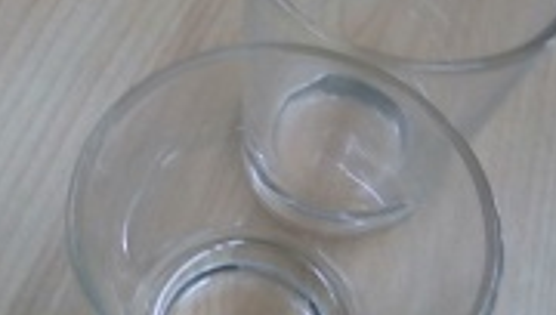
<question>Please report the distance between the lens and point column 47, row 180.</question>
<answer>20.6 cm</answer>
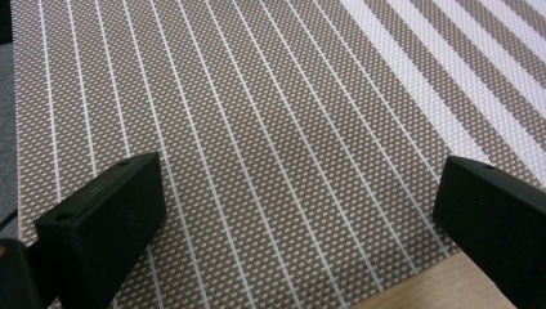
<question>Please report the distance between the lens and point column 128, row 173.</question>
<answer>7.1 cm</answer>
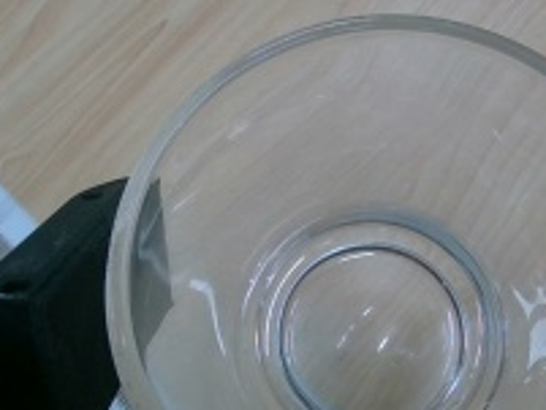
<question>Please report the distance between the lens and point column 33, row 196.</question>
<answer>28.2 cm</answer>
